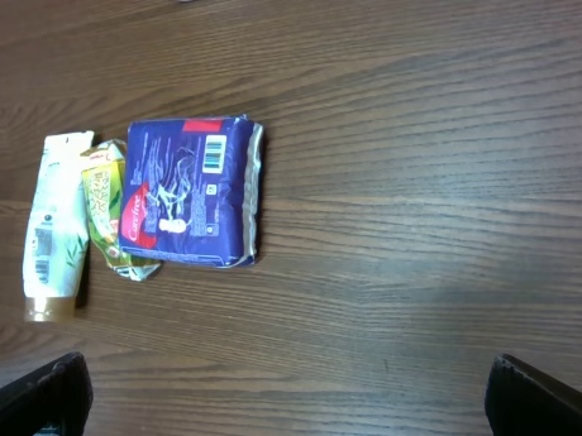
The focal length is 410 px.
Prompt: How far ahead along the tool axis is the purple packet located at <190, 206> from the TCP?
Response: 25.7 cm

Prompt: Left/right offset of the purple packet located at <190, 206> with respect to the end effector?
Response: Left by 8.4 cm

